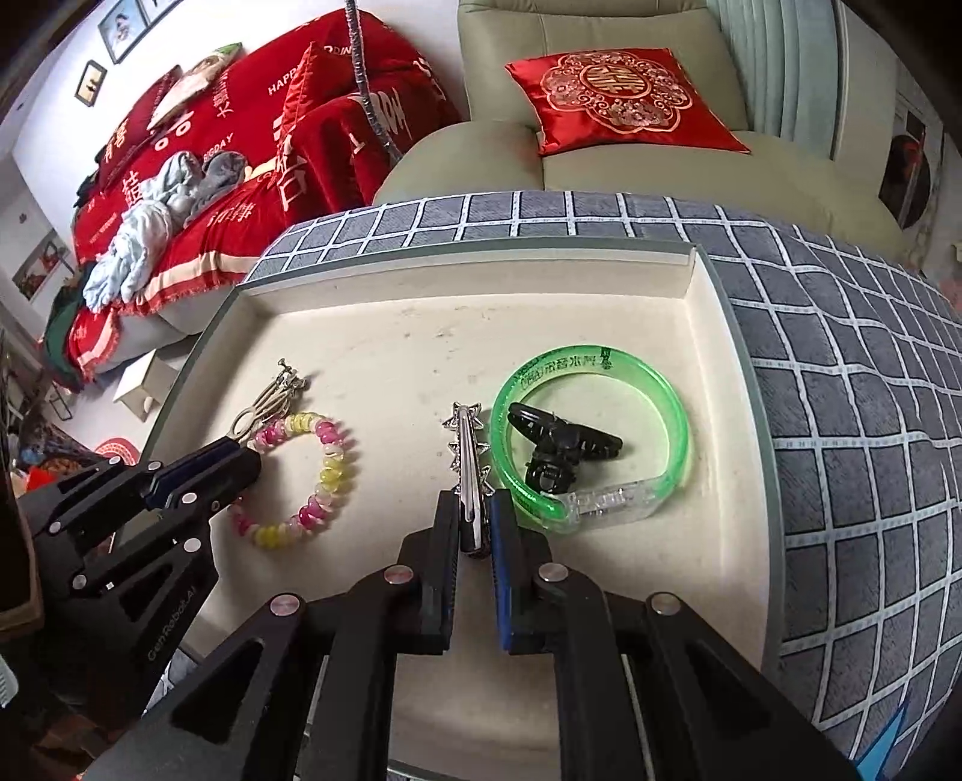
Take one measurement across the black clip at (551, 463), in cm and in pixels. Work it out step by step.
Physical size ≈ 2.7 cm
Edge pixels: (542, 491), (567, 421)
Apparent size = √((567 - 542)² + (491 - 421)²) = 74 px
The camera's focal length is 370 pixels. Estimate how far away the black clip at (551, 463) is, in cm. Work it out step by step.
Distance = focal length · physical size / apparent size = 370 · 2.7 / 74 = 13.5 cm
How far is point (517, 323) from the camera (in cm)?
17.6
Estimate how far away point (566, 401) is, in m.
0.15
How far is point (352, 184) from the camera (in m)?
0.61
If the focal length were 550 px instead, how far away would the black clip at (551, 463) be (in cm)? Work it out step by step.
Distance = focal length · physical size / apparent size = 550 · 2.7 / 74 = 20.1 cm
